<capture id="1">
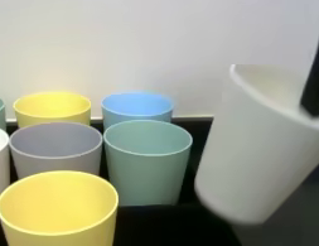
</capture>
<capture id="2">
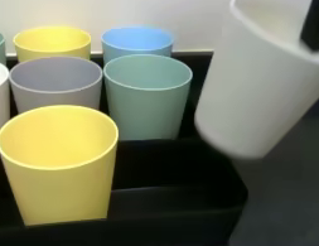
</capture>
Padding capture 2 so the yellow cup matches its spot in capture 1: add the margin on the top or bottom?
top
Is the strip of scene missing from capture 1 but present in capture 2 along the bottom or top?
bottom
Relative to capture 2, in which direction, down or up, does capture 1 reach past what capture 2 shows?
up
